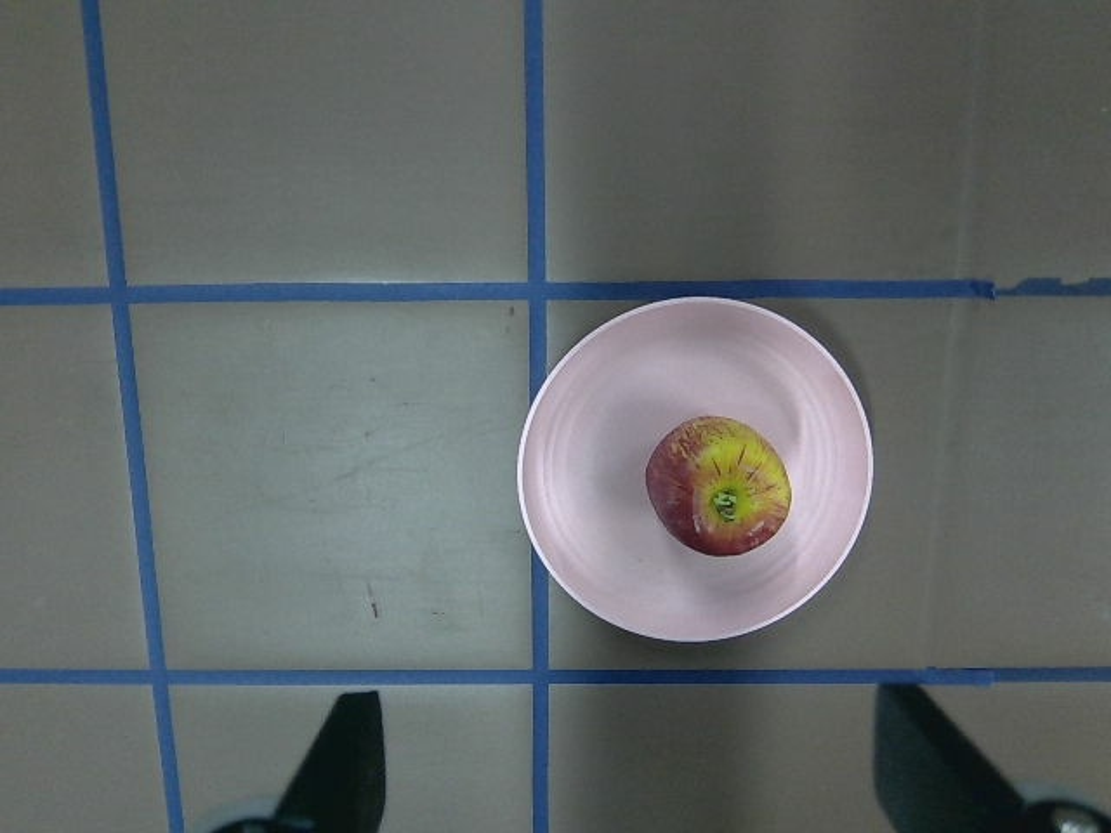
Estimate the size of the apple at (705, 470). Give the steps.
Real size ≈ 7.4 cm
Edge pixels: (673, 430), (763, 542)
Size in the image = √((763 − 673)² + (542 − 430)²) = 144 px
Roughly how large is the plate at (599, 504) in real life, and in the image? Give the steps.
Real size ≈ 19.9 cm
Edge pixels: (570, 596), (820, 345)
Size in the image = √((820 − 570)² + (596 − 345)²) = 354 px
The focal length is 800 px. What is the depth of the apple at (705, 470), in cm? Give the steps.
Distance from the camera = focal length × real size / size in the image = 800 × 7.4 / 144 = 41.1 cm
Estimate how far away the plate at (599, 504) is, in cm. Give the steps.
Distance from the camera = focal length × real size / size in the image = 800 × 19.9 / 354 = 45.0 cm
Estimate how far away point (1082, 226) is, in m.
0.448
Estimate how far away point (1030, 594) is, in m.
0.490
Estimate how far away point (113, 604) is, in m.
0.499
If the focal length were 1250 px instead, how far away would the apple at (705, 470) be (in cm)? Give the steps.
Distance from the camera = focal length × real size / size in the image = 1250 × 7.4 / 144 = 64.2 cm
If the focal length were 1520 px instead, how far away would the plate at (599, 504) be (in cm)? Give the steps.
Distance from the camera = focal length × real size / size in the image = 1520 × 19.9 / 354 = 85.4 cm
